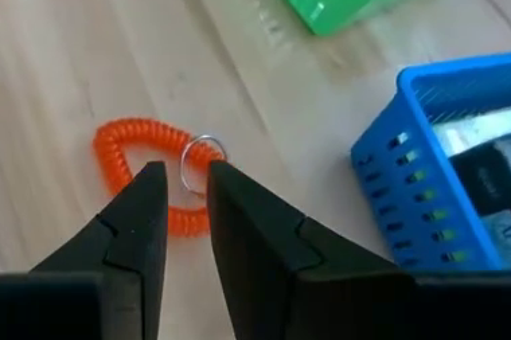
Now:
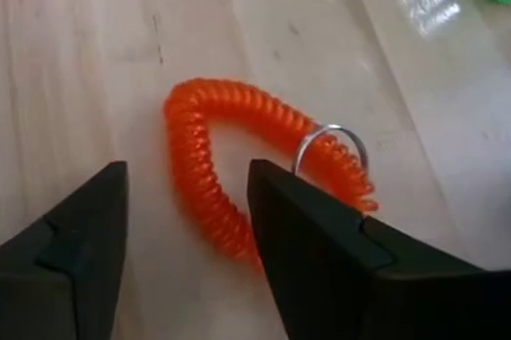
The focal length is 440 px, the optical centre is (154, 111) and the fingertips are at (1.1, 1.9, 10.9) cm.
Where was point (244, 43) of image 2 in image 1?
[148, 90]
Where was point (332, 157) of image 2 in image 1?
[205, 156]
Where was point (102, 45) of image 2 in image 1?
[49, 108]
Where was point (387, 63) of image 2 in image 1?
[247, 89]
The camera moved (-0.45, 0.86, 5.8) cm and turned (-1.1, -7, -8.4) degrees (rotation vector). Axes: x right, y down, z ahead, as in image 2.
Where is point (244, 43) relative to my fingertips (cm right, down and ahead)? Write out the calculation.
Match in image 1: (148, 90)
Lens distortion: small
Corrected for the turn = (148, 90) rotated by (1.1, 7, 8.4) degrees = (206, 85)
Parallax in y = 85 - 43 = 42 px
Pixels from centre = 85 - 111 = -26 px
Depth = (focal length · move down - pixels from centre · move ahead) / parallax = (440 · 0.86 - (-26) · 5.8) / 42 = (378.4 - (-150.8)) / 42 = 529.2 / 42 = 12.6 cm
Right of the camera = (x - centre x) · depth / focal length = (244 - 154) · 12.6 / 440 = 2.6 cm
Down from the camera = (y - centre y) · depth / focal length = (43 - 111) · 12.6 / 440 = -1.9 cm
From the fingertips = (right, down, depth) - fingertips = (2.6, -1.9, 12.6) - (1.1, 1.9, 10.9) = (1.5, -3.8, 1.7) cm
If I closed now, would that point be between the fingertips? no
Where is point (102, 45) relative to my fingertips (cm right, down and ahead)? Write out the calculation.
Match in image 1: (49, 108)
Lens distortion: small
Corrected for the turn = (49, 108) rotated by (1.1, 7, 8.4) degrees = (106, 89)
Parallax in y = 89 - 45 = 44 px
Pixels from centre = 89 - 111 = -22 px
Depth = (focal length · move down - pixels from centre · move ahead) / parallax = (440 · 0.86 - (-22) · 5.8) / 44 = (378.4 - (-127.6)) / 44 = 506 / 44 = 11.5 cm
Right of the camera = (x - centre x) · depth / focal length = (102 - 154) · 11.5 / 440 = -1.4 cm
Down from the camera = (y - centre y) · depth / focal length = (45 - 111) · 11.5 / 440 = -1.7 cm
From the fingertips = (right, down, depth) - fingertips = (-1.4, -1.7, 11.5) - (1.1, 1.9, 10.9) = (-2.5, -3.6, 0.6) cm
If I closed now, would that point be between the fingertips? no
